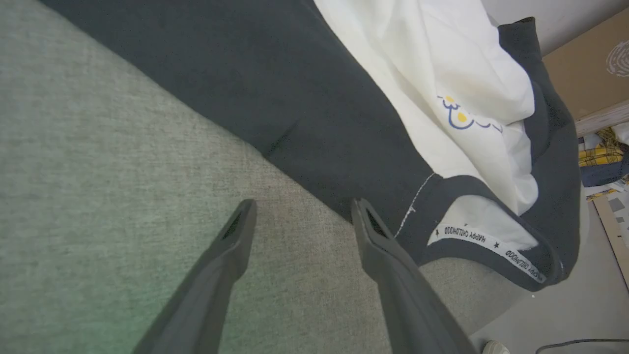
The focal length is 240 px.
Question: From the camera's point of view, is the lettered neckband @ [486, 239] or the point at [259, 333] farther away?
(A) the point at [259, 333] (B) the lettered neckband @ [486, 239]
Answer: (B)

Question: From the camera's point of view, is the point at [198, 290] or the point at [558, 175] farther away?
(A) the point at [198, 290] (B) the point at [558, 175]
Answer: (B)

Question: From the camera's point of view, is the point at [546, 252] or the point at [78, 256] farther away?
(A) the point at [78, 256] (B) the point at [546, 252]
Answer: (B)

